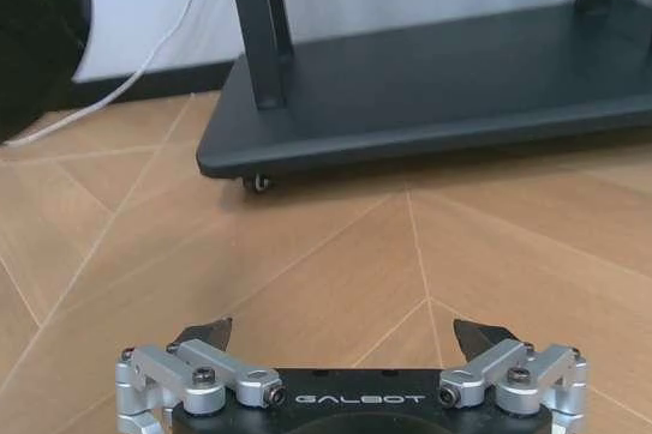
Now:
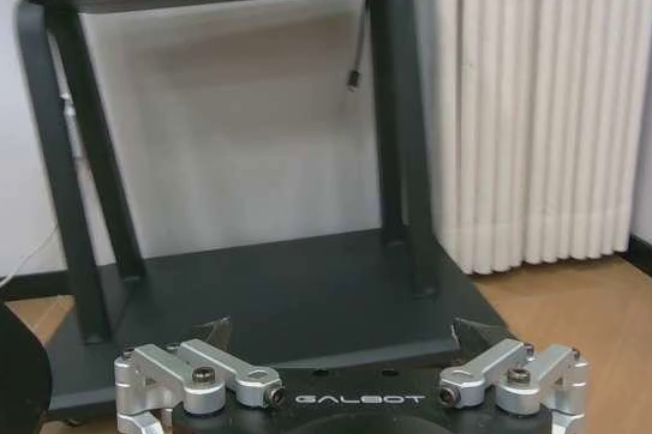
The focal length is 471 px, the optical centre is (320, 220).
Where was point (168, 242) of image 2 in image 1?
[311, 28]
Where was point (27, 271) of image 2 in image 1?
[157, 64]
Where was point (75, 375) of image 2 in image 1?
[261, 134]
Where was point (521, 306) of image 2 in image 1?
out of view
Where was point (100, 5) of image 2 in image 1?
out of view
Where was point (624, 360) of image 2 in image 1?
out of view
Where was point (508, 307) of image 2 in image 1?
out of view
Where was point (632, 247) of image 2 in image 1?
out of view
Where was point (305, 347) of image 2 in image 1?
[531, 104]
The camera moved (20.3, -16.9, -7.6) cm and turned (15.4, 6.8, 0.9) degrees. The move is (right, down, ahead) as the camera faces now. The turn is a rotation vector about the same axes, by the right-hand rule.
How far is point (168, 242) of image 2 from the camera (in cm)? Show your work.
Same point in image 1: (311, 28)
Lens distortion: small
Without the rotation = (311, 28) rotated by (-15.4, -6.8, -0.9) degrees = (255, 164)
Parallax in x = 255 - 168 = 87 px
Pixels from centre = 255 - 320 = -65 px
Depth = (focal length * move right - pixels from centre * move ahead) / parallax = (471 * 20.3 - (-65) * (-7.6)) / 87 = (9561.3 - 494) / 87 = 9067.3 / 87 = 104.2 cm
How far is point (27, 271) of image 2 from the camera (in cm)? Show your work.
Same point in image 1: (157, 64)
Lens distortion: small
Without the rotation = (157, 64) rotated by (-15.4, -6.8, -0.9) degrees = (100, 195)
Parallax in y = 195 - 271 = -76 px
Pixels from centre = 195 - 220 = -25 px
Depth = (focal length * move down - pixels from centre * move ahead) / parallax = (471 * (-16.9) - (-25) * (-7.6)) / (-76) = (-7959.9 - 190) / (-76) = -8149.9 / (-76) = 107.2 cm
